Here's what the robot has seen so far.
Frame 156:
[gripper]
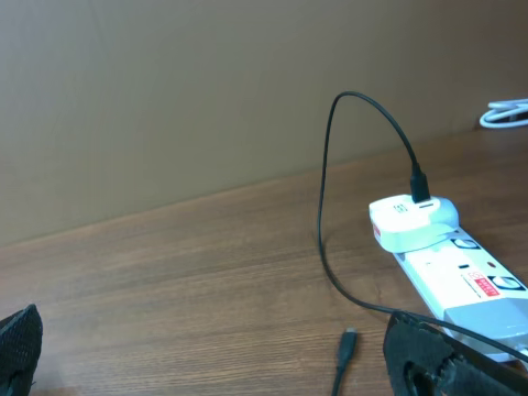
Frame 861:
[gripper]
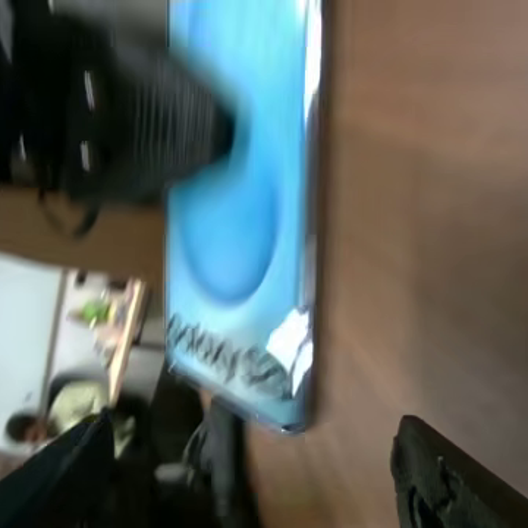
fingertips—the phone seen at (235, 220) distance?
It measures 55 mm.
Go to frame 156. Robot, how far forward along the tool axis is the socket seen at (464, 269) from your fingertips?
The socket seen at (464, 269) is 165 mm ahead.
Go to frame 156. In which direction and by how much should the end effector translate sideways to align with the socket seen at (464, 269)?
I'd say 202 mm to the right.
